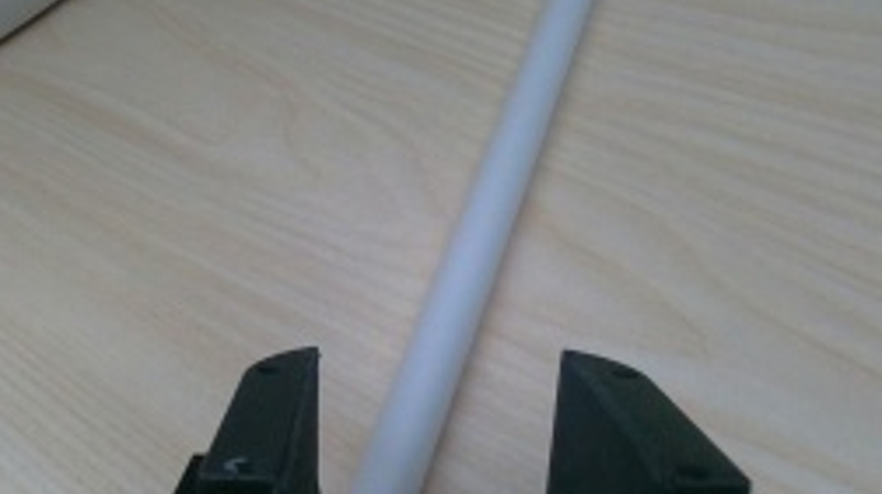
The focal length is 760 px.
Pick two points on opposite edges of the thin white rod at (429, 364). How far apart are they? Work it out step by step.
Physical span: about 1.2 cm
Endpoints: (403, 354), (458, 375)
Span in the image = sqrt((458 - 403)^2 + (375 - 354)^2) = 59 px
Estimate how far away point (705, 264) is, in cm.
16.2
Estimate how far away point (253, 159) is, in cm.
19.0
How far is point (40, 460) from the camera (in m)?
0.15
